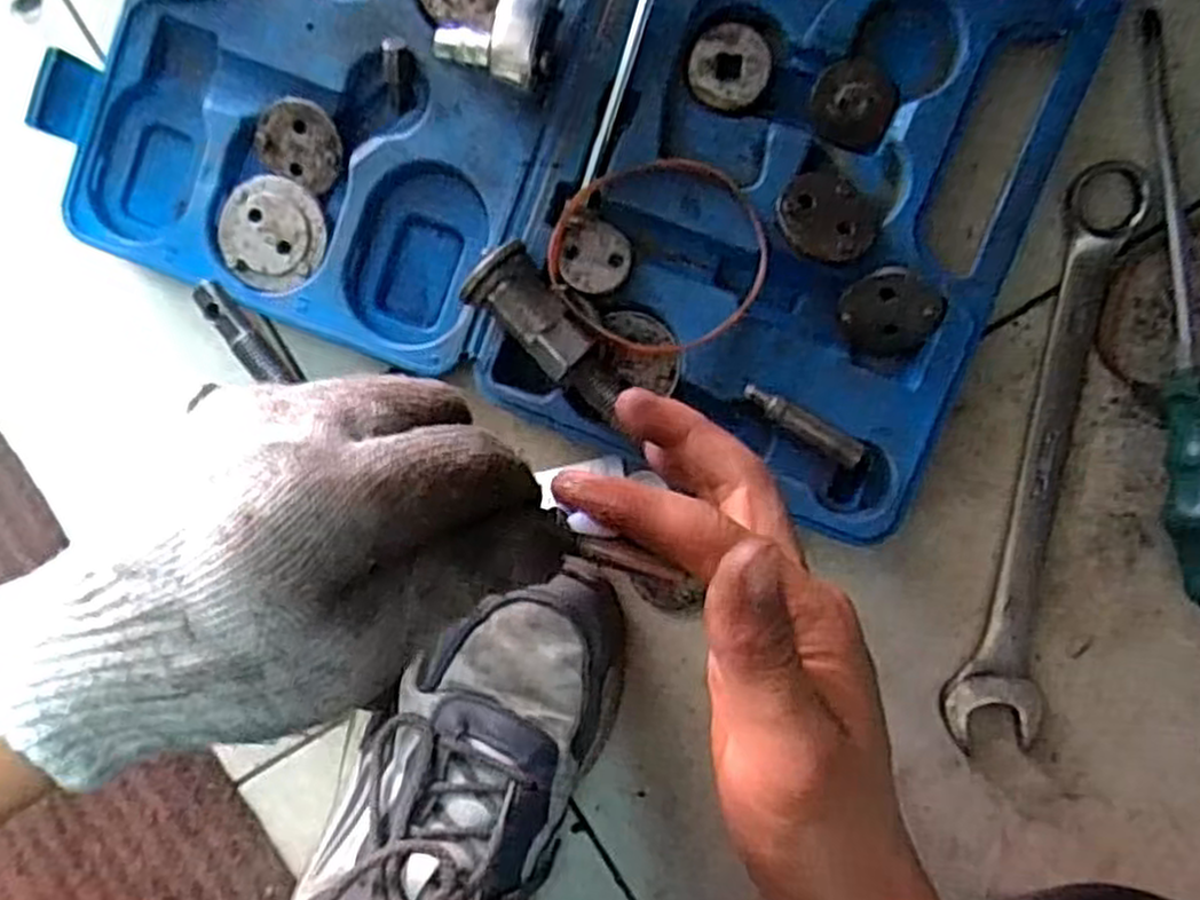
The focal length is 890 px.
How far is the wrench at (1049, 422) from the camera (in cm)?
39.0
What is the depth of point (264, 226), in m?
0.401
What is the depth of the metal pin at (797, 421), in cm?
37.2
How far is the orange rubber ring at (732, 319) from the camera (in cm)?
37.5
